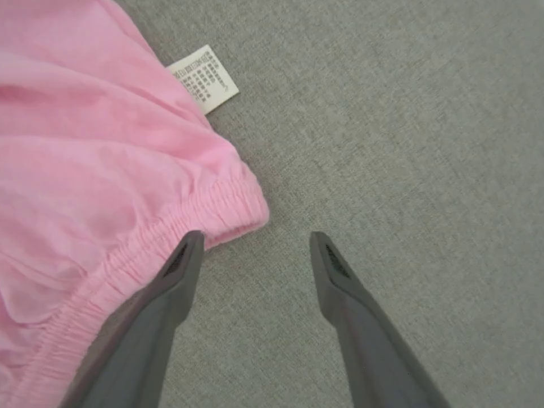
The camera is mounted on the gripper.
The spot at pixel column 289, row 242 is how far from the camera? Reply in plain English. The image puts the spot at pixel column 289, row 242 at a depth of 14.2 centimeters.
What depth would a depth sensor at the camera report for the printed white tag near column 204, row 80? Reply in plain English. The camera depth at the printed white tag near column 204, row 80 is 13.0 centimeters.
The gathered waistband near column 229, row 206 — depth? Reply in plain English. The image puts the gathered waistband near column 229, row 206 at a depth of 11.5 centimeters.
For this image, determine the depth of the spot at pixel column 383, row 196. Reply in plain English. The camera is separated from the spot at pixel column 383, row 196 by 15.2 centimeters.
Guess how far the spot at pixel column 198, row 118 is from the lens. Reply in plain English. From where the picture was taken, the spot at pixel column 198, row 118 is about 12.0 centimeters away.
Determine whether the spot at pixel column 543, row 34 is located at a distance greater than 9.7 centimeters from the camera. Yes.
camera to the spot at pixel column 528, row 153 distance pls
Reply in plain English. The spot at pixel column 528, row 153 sits 17.8 centimeters from the camera.
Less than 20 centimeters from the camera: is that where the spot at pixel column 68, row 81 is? Yes.
